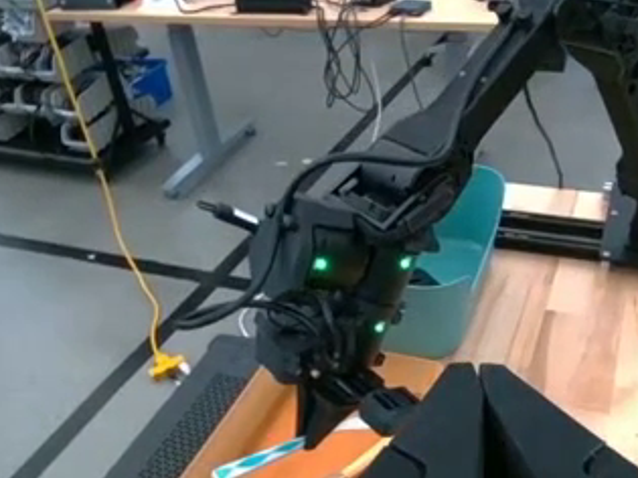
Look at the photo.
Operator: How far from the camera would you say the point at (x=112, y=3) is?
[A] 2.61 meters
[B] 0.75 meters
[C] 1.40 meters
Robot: A
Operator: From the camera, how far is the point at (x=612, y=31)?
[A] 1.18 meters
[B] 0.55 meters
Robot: B
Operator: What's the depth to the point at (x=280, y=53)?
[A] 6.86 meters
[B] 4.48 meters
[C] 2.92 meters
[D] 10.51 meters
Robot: B
